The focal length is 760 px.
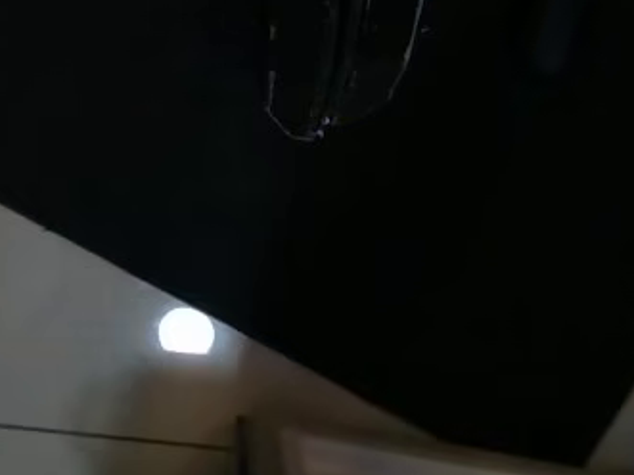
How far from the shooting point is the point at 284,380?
29.18 inches

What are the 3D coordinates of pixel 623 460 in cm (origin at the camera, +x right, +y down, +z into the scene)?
(32.0, 23.4, 82.6)

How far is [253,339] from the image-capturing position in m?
0.726

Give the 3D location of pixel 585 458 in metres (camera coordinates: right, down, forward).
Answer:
(0.277, 0.231, 0.817)

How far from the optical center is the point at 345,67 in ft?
0.276

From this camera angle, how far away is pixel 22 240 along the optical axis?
0.667m

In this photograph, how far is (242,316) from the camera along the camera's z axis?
716 mm

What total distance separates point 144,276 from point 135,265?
0.046 feet

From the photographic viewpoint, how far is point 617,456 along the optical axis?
82.4 centimetres

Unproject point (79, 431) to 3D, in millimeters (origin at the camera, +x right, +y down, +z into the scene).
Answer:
(-233, 190, 726)

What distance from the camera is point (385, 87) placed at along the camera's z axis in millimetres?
98

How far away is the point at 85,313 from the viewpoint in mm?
697

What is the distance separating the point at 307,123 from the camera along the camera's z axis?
10.1 cm

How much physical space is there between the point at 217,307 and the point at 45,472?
9.67 inches
